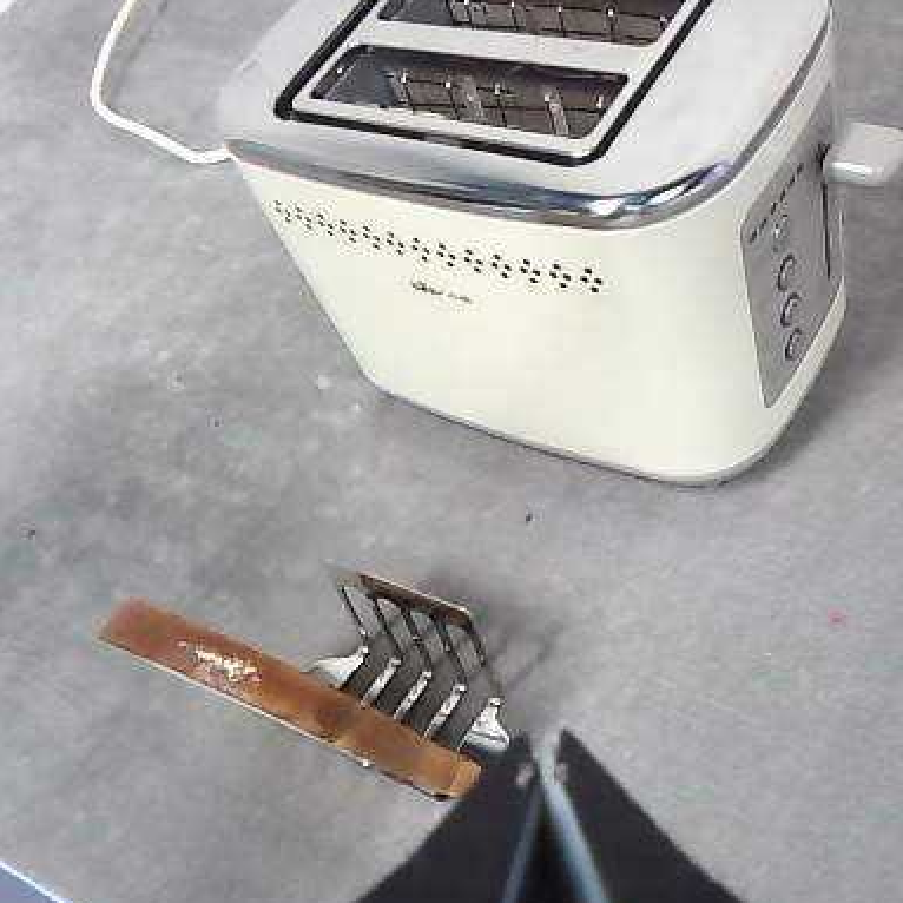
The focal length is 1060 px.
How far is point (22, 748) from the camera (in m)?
0.537
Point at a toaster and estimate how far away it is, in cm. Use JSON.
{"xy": [550, 298], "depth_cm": 41.5}
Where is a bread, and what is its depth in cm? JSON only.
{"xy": [279, 691], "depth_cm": 36.4}
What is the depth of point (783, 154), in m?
0.387
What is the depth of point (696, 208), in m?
0.366
